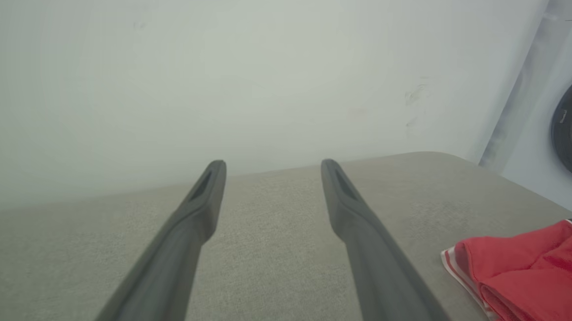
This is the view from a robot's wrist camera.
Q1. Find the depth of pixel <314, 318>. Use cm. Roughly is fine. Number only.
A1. 23

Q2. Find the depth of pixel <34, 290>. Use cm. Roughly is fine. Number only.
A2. 23

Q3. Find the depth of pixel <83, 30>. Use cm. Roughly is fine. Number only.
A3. 39

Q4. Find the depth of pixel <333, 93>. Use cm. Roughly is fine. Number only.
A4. 63

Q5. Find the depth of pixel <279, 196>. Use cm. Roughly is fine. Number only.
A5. 39

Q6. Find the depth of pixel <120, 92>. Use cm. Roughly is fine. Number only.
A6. 45

